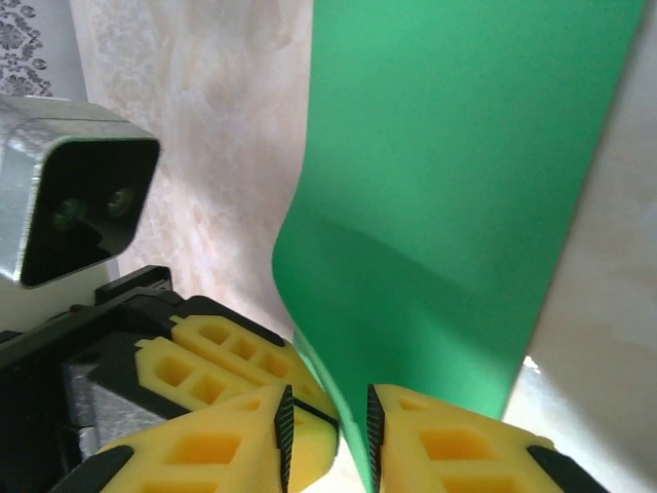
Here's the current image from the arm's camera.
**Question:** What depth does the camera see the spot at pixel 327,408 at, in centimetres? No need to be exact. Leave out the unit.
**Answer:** 13

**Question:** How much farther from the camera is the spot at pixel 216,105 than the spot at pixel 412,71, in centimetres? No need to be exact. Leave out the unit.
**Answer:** 10

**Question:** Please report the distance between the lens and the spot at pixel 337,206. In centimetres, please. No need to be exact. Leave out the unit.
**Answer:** 14

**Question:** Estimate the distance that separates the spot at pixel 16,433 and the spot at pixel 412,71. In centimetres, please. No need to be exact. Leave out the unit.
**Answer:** 14

